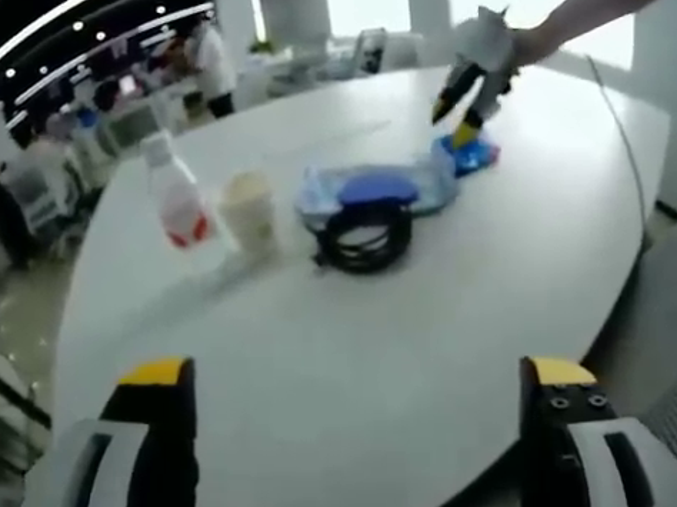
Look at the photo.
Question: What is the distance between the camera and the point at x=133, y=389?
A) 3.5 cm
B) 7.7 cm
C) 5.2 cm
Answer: B) 7.7 cm

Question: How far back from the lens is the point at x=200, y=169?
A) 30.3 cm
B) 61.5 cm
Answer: B) 61.5 cm

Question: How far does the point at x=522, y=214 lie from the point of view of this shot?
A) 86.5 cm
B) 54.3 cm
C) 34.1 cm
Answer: C) 34.1 cm

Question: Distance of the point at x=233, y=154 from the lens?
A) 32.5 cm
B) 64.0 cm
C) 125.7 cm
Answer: B) 64.0 cm

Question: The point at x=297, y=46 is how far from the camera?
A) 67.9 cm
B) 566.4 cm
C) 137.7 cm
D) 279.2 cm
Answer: D) 279.2 cm

